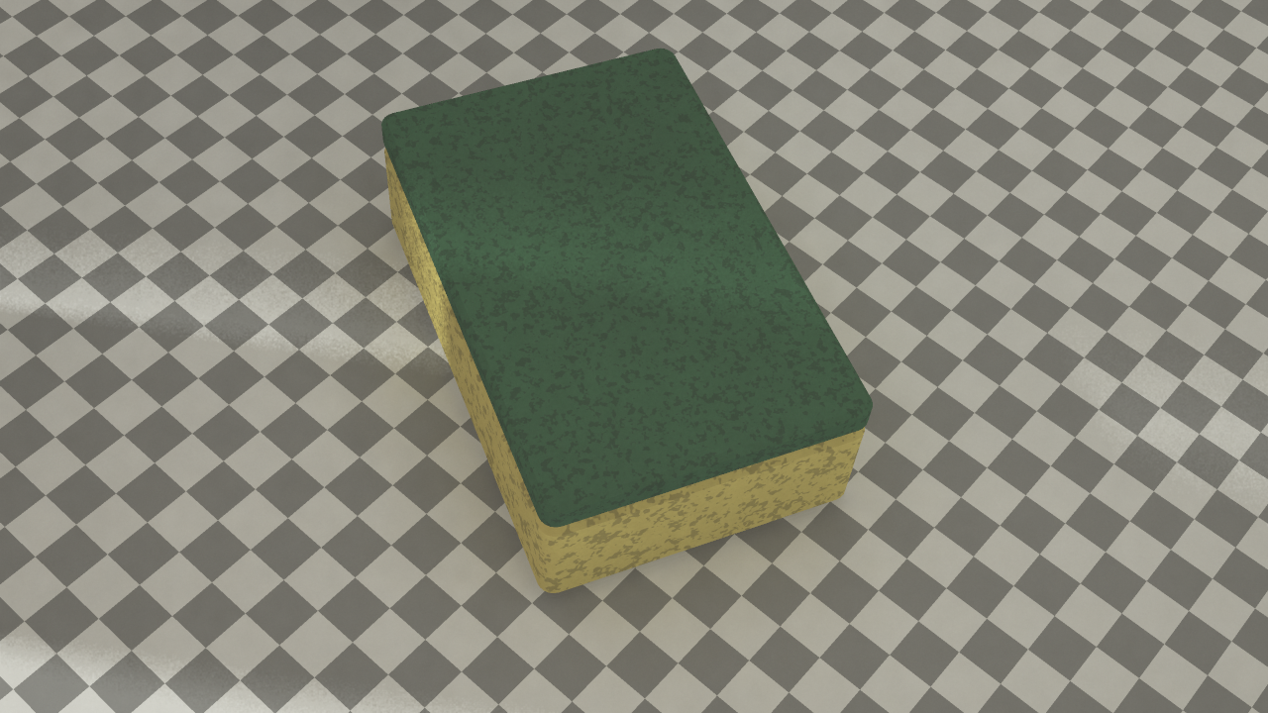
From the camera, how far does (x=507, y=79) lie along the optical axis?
32.5 cm

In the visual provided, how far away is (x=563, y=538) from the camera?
242 mm

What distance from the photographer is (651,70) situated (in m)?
0.29

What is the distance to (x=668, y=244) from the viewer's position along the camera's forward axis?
0.26 meters

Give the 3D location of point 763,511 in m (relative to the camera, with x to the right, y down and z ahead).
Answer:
(0.021, 0.026, 0.262)

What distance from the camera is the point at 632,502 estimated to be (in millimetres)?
241

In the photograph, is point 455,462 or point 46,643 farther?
point 455,462

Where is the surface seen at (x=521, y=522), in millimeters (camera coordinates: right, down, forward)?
(-18, 27, 255)

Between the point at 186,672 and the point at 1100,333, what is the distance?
0.569 feet

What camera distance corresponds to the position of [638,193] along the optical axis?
0.887ft

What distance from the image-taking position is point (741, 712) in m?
0.25

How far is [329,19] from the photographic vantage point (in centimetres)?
33.2

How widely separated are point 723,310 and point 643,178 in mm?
31

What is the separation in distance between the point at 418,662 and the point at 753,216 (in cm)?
9.3

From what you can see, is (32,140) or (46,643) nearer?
(46,643)

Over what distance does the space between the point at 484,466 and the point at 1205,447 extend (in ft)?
0.42

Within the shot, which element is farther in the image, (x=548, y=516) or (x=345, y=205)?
(x=345, y=205)

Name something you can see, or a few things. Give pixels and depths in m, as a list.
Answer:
- sponge (619, 316): 0.255 m
